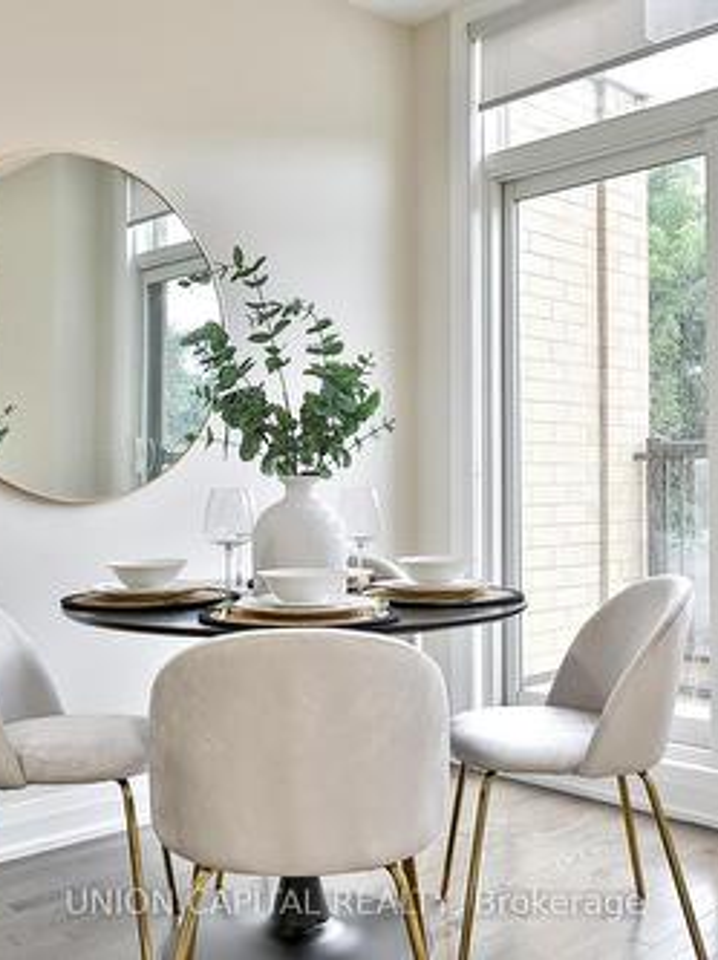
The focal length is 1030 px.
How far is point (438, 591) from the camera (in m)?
2.33
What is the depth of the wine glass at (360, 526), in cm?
247.5
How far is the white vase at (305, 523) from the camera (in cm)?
236.5
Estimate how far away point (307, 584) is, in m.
2.06
